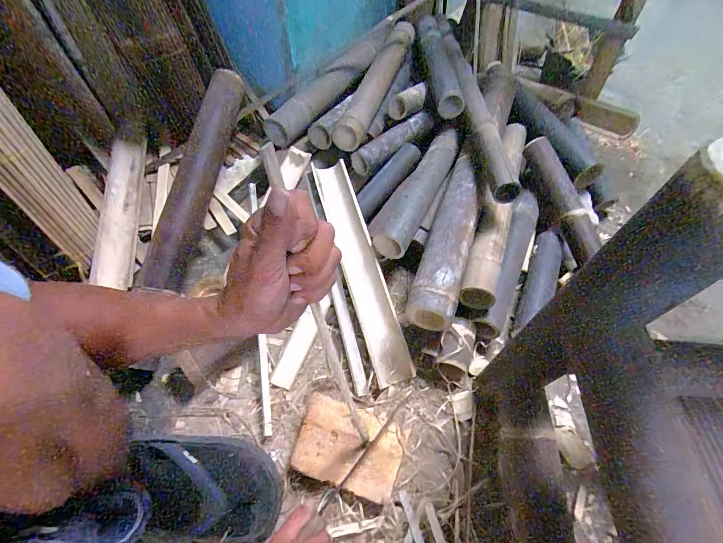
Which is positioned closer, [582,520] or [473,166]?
[582,520]

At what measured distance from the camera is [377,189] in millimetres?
824

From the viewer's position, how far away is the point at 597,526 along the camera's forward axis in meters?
0.524

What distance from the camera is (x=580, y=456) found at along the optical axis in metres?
0.570

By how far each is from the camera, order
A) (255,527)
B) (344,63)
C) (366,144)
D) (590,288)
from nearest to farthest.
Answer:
(590,288), (255,527), (366,144), (344,63)

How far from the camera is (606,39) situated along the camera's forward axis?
37.74 inches

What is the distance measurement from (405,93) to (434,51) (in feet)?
1.167

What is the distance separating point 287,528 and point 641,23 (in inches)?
53.46

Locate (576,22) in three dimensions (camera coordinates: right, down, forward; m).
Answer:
(0.628, -0.726, 0.999)

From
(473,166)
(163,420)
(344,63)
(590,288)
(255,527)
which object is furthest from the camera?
(344,63)

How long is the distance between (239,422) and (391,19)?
100.0cm

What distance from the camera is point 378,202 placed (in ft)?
2.741

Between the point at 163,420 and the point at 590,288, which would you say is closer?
the point at 590,288

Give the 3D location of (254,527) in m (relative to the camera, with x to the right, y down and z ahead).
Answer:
(-0.157, 0.376, 0.502)

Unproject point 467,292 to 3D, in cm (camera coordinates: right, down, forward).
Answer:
(19.0, 3.7, 61.3)

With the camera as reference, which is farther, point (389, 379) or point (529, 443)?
point (389, 379)

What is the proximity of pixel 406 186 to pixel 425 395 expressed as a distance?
47.1 cm

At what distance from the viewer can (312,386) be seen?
0.619m

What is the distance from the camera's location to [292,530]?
43.2cm

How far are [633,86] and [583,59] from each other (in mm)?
168

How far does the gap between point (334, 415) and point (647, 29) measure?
1243mm

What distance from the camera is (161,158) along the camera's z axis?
764 mm

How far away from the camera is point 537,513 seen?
47.8 centimetres
